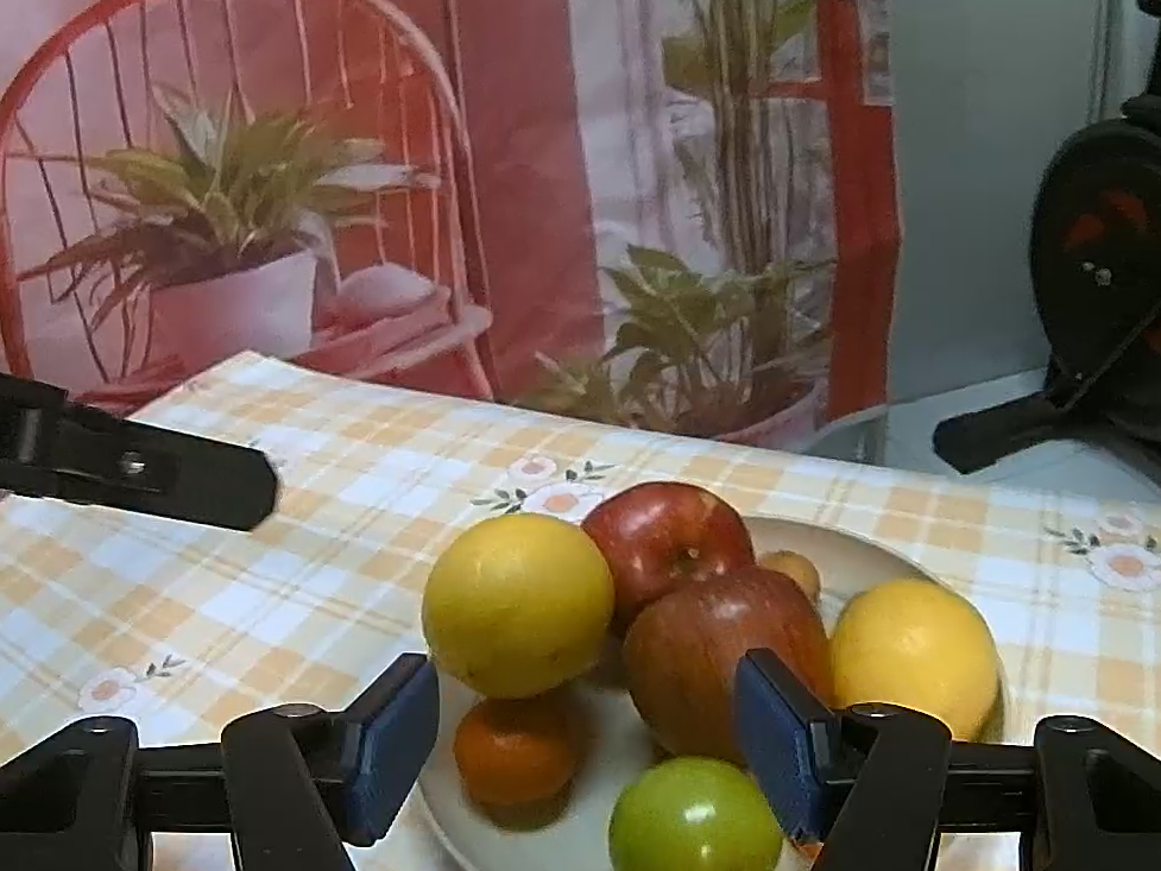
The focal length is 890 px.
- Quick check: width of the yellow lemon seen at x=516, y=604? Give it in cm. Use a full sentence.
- The estimated width of the yellow lemon seen at x=516, y=604 is 5.8 centimetres.
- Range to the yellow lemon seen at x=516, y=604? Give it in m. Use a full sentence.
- The estimated depth of the yellow lemon seen at x=516, y=604 from the camera is 0.256 metres.
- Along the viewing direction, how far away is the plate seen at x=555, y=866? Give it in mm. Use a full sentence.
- The z-distance from the camera to the plate seen at x=555, y=866 is 250 millimetres.
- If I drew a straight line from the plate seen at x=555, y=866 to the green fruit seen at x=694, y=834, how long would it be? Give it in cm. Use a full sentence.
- The vector from the plate seen at x=555, y=866 to the green fruit seen at x=694, y=834 has a length of 6.0 centimetres.
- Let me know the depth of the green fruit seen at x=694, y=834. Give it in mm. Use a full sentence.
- The green fruit seen at x=694, y=834 is at a depth of 212 millimetres.
